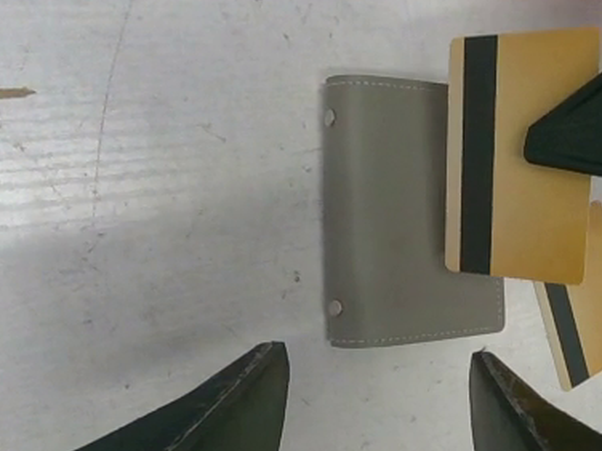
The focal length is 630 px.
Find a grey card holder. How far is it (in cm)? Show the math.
Pixel: (391, 290)
Opposite edges: (409, 80), (415, 341)
Size in pixels = sqrt((415 - 409)**2 + (341 - 80)**2) = 261 px
Actual size ~ 10.3 cm
Distance from the camera = focal length * actual size / size in pixels = 630 * 10.3 / 261 = 24.9 cm
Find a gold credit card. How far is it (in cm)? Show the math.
Pixel: (516, 211)
Opposite edges: (510, 275), (526, 34)
Size in pixels = sqrt((526 - 510)**2 + (275 - 34)**2) = 242 px
Actual size ~ 8.3 cm
Distance from the camera = focal length * actual size / size in pixels = 630 * 8.3 / 242 = 21.6 cm
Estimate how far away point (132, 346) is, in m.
0.222
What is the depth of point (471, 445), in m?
0.294
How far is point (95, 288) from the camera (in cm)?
21.5
